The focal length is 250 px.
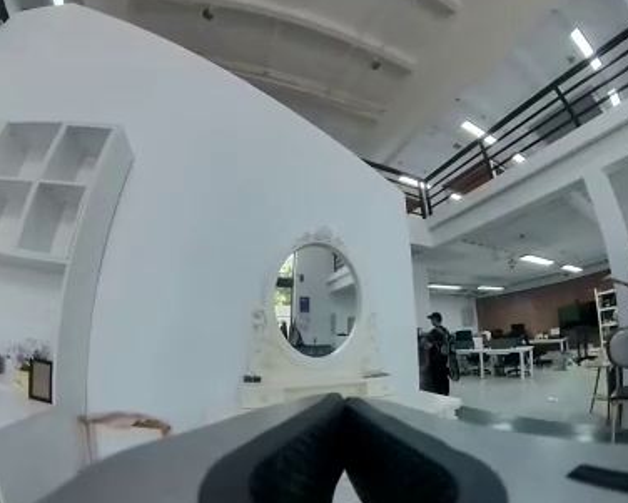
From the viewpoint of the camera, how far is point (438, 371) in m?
3.39

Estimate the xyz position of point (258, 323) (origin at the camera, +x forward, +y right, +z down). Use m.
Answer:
(1.079, -0.250, 0.314)

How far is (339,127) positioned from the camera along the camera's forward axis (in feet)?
19.68

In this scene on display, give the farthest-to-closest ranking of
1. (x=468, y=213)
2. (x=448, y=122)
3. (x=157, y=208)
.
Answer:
1. (x=448, y=122)
2. (x=468, y=213)
3. (x=157, y=208)

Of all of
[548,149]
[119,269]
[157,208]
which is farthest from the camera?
[548,149]

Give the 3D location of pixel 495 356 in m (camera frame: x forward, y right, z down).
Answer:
(4.959, 4.436, 2.584)

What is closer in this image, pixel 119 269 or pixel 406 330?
pixel 119 269

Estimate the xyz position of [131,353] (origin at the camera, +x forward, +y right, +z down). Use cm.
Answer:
(90.5, -77.9, 41.3)

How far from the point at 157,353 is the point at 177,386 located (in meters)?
0.16

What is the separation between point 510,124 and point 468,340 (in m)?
4.42

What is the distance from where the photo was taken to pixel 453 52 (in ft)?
12.44

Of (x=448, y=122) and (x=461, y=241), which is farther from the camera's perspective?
(x=448, y=122)

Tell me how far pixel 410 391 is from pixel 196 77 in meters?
2.26

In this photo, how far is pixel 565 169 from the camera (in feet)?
5.89

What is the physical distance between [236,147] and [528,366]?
283.10 inches

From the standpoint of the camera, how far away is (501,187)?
2620 millimetres

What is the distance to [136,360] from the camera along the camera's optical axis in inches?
35.56

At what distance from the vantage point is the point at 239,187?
1.29 metres

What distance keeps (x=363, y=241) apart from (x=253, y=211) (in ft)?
2.07

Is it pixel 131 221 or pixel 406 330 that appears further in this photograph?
pixel 406 330

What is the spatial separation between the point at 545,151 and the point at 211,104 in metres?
3.14

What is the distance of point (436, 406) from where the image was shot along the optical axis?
813 millimetres

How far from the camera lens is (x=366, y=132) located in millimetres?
6081
